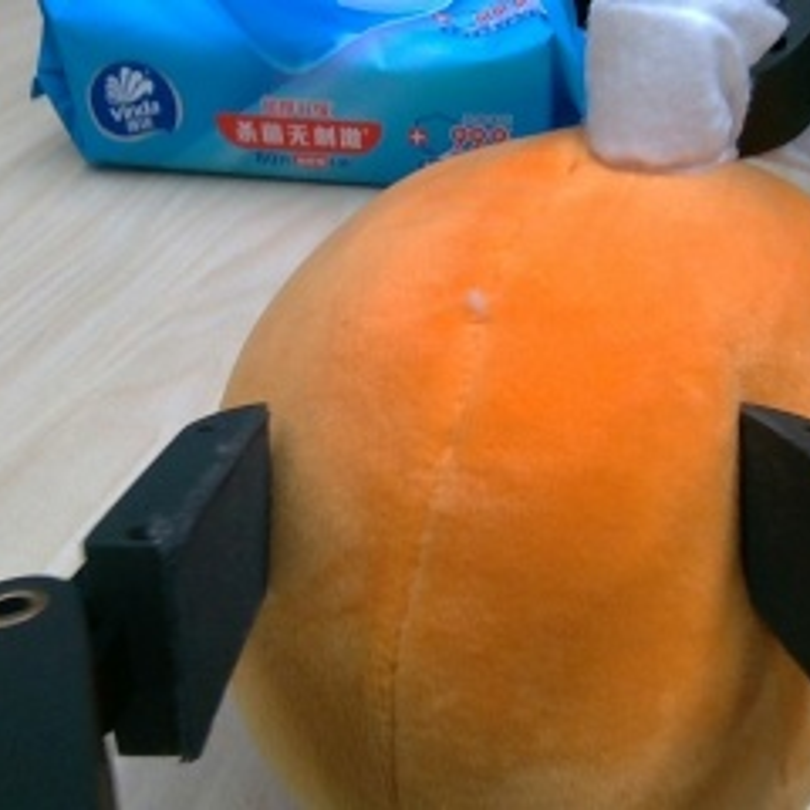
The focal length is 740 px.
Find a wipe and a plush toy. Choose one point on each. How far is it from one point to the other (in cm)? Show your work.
Wipe: at (663, 79), depth ≈ 11.1 cm
Plush toy: at (531, 470), depth ≈ 7.8 cm
Difference across the image ≈ 6.2 cm
Depth difference = 11.1 - 7.8 = 3.3 cm
Total distance = √(difference across the image² + depth difference²) = √(6.2² + 3.3²) = 7.0 cm
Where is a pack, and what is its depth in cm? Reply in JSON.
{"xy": [312, 86], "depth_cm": 25.7}
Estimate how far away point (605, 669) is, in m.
0.08
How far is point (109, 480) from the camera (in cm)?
19.1
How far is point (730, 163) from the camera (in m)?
0.12
